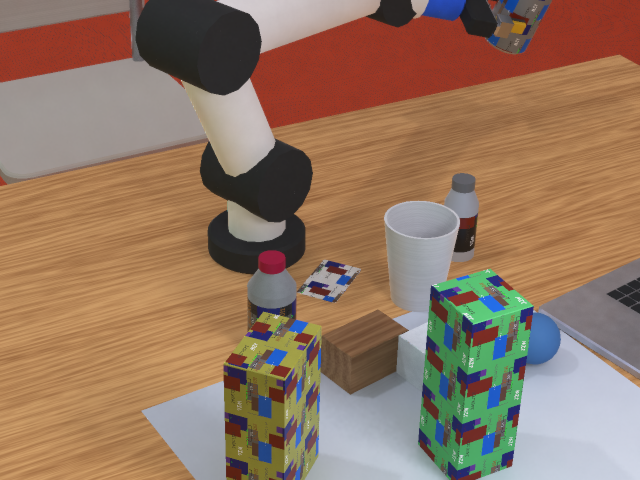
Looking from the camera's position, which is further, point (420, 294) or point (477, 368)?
point (420, 294)

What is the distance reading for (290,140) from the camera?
188.6cm

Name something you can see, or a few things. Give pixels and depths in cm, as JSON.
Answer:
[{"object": "box", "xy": [473, 374], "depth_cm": 115.9}, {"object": "block", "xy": [361, 351], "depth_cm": 133.6}]

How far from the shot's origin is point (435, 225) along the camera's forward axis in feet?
4.940

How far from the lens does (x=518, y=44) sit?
1855mm

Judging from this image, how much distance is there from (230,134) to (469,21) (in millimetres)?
501

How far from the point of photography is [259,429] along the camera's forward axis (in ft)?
3.764

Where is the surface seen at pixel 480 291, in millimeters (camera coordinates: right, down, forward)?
(155, 50, 1171)

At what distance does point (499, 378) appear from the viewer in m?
1.180

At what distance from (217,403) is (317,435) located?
144 mm

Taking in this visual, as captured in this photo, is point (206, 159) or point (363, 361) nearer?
point (363, 361)

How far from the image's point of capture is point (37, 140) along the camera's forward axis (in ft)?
7.518

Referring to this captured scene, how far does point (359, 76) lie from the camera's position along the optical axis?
370.9 centimetres

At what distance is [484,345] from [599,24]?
3.188 metres

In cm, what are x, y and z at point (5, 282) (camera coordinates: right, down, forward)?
(-39.7, 5.4, 153.2)

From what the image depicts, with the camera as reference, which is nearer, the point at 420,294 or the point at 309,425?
the point at 309,425

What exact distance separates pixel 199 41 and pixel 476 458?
1.744 feet

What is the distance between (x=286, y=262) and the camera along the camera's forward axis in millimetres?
1563
